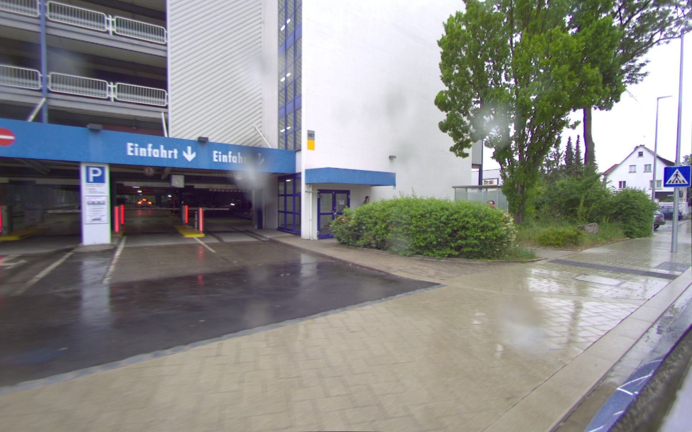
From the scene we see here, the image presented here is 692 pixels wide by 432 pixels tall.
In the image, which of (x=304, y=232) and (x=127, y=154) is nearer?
(x=127, y=154)

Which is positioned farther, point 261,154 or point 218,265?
point 261,154

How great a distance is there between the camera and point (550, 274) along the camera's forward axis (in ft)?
25.6

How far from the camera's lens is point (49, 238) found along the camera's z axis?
1405 centimetres

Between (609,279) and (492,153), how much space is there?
9.55 meters

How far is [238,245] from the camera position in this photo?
1302cm

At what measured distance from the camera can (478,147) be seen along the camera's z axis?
29162 millimetres

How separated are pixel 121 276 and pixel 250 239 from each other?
7.95m

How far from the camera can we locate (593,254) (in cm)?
1137

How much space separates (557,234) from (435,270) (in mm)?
8343

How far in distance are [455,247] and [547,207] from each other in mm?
13698

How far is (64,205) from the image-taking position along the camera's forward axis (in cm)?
1455

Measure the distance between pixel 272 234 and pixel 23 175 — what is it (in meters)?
11.1

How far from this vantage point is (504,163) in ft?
52.7

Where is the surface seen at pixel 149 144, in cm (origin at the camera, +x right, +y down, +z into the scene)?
(-651, -221, 1217)

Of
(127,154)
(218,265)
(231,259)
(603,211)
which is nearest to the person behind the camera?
(218,265)

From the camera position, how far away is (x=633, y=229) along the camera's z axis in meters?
18.4

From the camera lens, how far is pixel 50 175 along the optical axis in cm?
1590

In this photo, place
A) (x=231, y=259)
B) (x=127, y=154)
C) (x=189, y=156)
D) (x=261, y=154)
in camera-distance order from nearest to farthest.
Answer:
1. (x=231, y=259)
2. (x=127, y=154)
3. (x=189, y=156)
4. (x=261, y=154)

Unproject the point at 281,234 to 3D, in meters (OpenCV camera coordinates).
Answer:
(-2.69, 0.99, 15.98)

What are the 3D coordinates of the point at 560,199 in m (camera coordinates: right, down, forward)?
(12.65, -0.69, 20.67)

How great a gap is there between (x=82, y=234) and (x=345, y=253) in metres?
8.05

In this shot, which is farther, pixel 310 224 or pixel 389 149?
pixel 389 149
